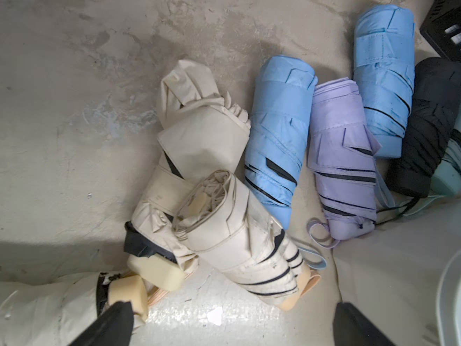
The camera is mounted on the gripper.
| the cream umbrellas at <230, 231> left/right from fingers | 4 mm to the left |
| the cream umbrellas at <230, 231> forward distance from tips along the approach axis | 65 mm |
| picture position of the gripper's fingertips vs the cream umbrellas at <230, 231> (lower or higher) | lower |
